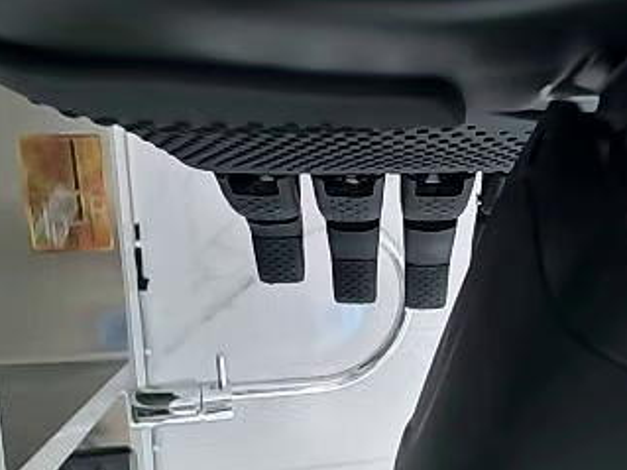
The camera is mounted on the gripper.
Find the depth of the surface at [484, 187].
Approx. 5.6 inches

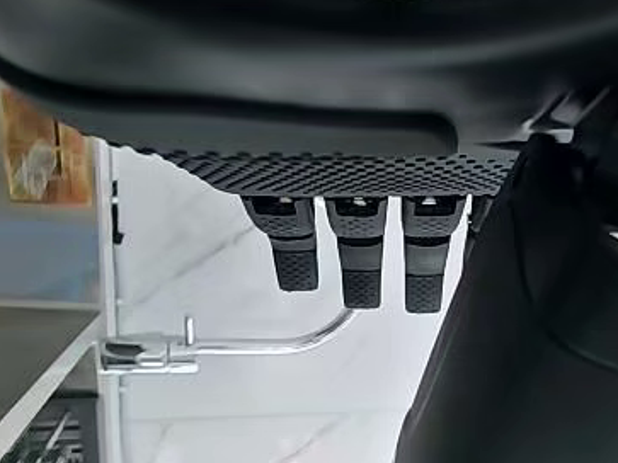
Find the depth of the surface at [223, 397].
Approx. 29.4 inches

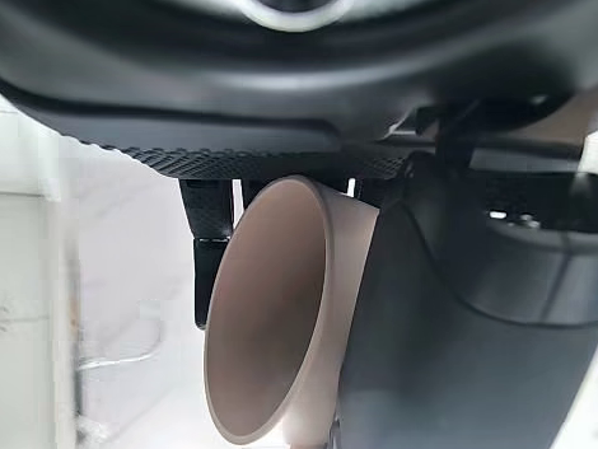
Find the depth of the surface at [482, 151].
Approx. 2.2 inches

